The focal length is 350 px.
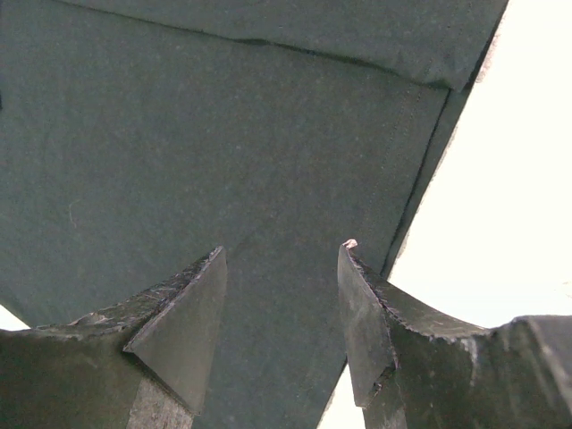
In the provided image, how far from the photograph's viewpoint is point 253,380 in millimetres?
265

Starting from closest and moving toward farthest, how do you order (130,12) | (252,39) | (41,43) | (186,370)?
(186,370) → (252,39) → (130,12) → (41,43)

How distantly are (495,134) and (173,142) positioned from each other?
213 millimetres

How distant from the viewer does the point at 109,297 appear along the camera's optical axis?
1.008 feet

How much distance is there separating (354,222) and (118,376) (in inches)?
7.01

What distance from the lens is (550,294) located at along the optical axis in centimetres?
19.1

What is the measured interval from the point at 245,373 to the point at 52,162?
0.25 metres

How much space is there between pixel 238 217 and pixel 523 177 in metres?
0.18

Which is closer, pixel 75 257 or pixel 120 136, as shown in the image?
pixel 120 136

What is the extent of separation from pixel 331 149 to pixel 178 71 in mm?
128

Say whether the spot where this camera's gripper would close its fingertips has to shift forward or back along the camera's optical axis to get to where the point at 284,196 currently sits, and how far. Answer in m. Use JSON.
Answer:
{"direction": "forward", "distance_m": 0.088}

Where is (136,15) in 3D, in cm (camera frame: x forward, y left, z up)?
(25.9, 11.7, 14.7)

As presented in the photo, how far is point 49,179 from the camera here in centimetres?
31.5

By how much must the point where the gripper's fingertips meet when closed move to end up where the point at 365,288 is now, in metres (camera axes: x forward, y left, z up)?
(-0.051, -0.026, -0.003)

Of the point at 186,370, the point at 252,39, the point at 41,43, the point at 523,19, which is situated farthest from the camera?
the point at 41,43

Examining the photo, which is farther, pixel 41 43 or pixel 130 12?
pixel 41 43

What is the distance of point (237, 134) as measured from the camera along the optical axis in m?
0.24

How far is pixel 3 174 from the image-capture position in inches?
13.27

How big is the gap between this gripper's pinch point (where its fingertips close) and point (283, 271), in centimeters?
9.8

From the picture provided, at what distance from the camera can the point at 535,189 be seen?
18.8 cm

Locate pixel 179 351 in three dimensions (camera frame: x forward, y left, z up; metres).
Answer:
(0.089, 0.029, -0.035)

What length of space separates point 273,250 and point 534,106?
6.85 inches

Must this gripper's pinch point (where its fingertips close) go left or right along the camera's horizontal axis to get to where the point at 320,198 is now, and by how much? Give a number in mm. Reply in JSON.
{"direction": "right", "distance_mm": 23}

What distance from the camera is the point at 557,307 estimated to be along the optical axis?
191mm

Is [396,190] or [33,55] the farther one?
[33,55]

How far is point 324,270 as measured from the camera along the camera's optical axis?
234 mm

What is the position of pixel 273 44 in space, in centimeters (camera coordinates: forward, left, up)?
(22.6, 1.2, 10.9)
